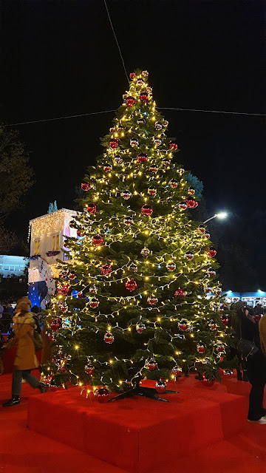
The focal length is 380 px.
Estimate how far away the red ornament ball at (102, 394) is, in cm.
471.5
